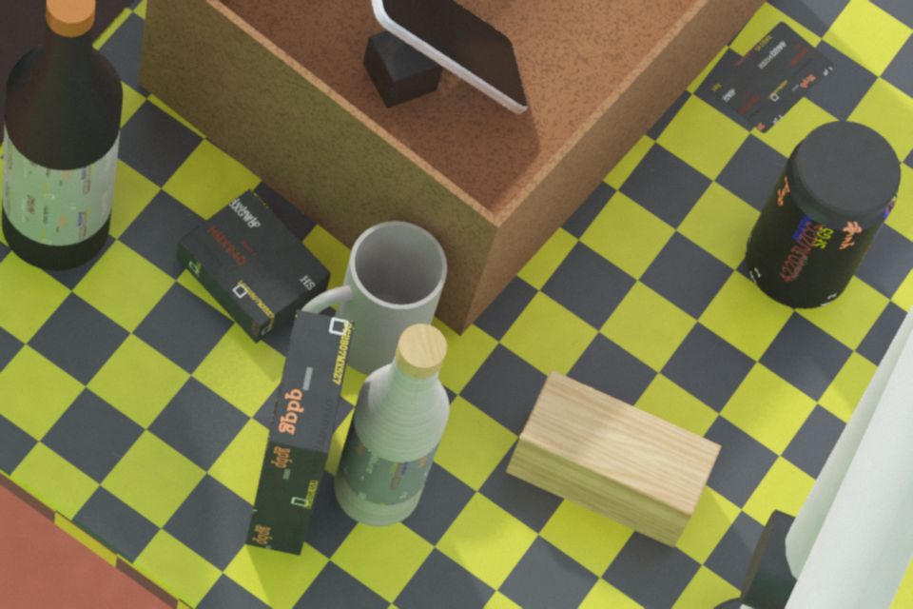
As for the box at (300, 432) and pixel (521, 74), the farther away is pixel (521, 74).
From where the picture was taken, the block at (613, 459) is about 2.12 m away.
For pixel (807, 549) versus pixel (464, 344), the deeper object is pixel (464, 344).
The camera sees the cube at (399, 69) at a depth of 2.25 m.
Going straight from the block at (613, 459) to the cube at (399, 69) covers 0.34 m.
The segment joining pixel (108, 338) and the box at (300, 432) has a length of 0.26 m.
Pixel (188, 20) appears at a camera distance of 2.14 m.
